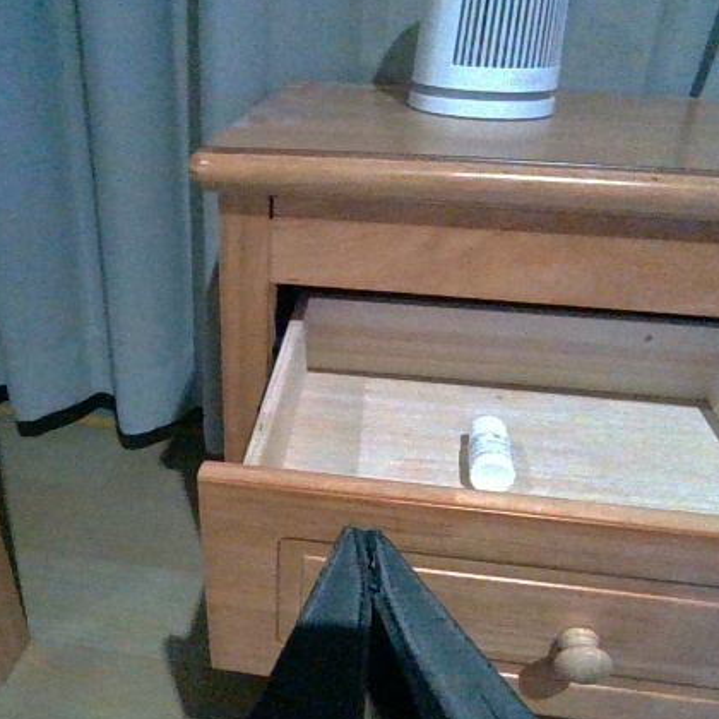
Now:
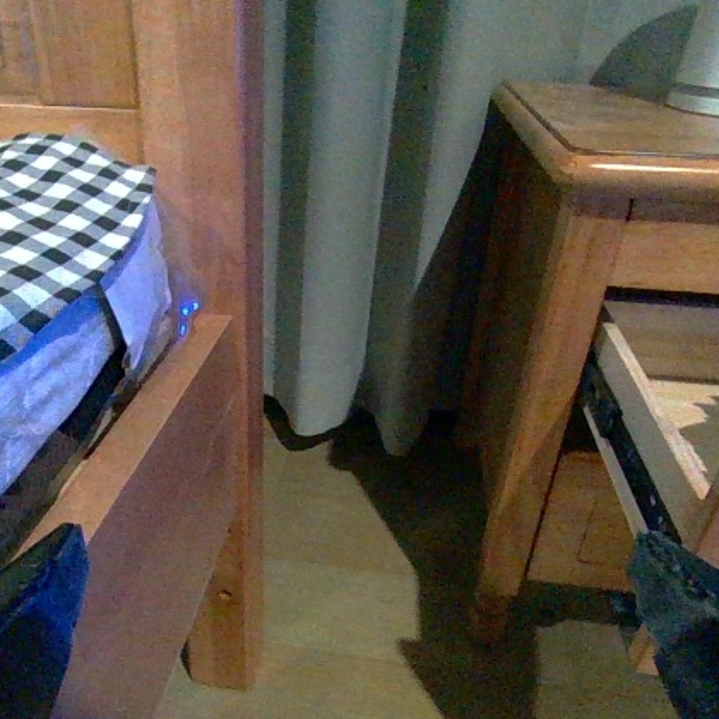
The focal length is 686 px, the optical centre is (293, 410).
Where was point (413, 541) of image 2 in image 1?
hidden
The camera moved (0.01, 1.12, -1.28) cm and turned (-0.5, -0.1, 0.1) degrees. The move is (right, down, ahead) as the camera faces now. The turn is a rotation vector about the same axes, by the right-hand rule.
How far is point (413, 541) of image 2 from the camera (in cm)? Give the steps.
Same point in image 1: hidden, so can't triangulate
Depth by eye ≈ 82.7 cm
